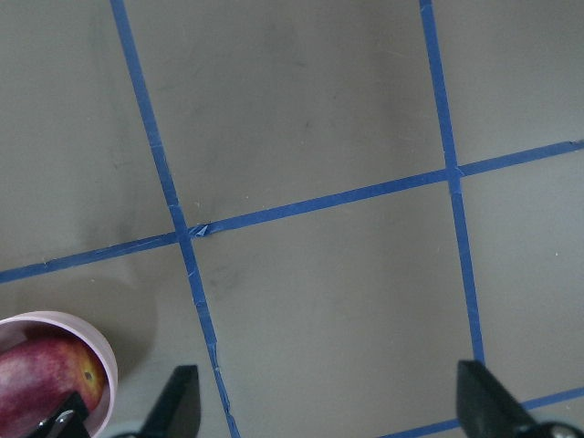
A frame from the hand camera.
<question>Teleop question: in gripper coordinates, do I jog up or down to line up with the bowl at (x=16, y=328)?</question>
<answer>It's down in the gripper's frame.</answer>
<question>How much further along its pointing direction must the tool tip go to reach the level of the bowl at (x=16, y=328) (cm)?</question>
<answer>Estimated 16.1 cm.</answer>
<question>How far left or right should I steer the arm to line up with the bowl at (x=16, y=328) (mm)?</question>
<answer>My estimate is 228 mm left.</answer>
